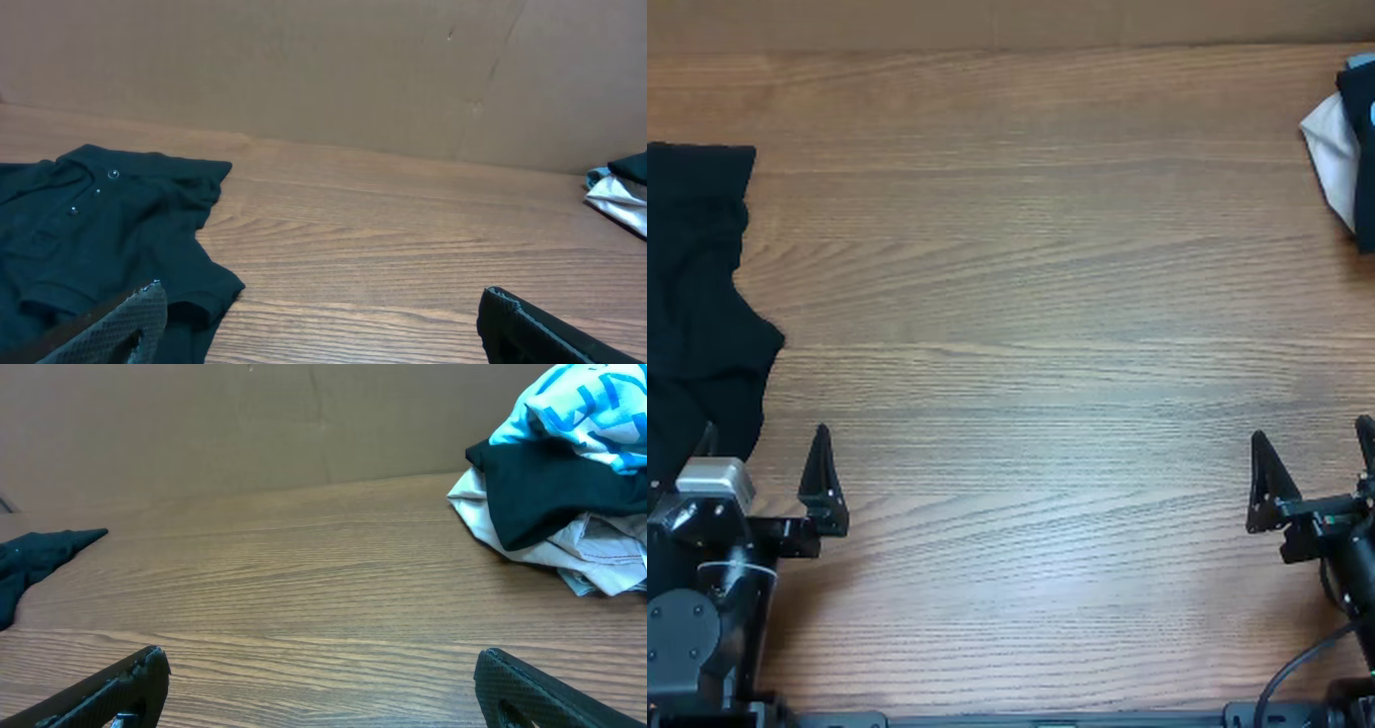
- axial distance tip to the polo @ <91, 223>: 0.198 meters.
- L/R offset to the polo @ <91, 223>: Left 0.229 meters.
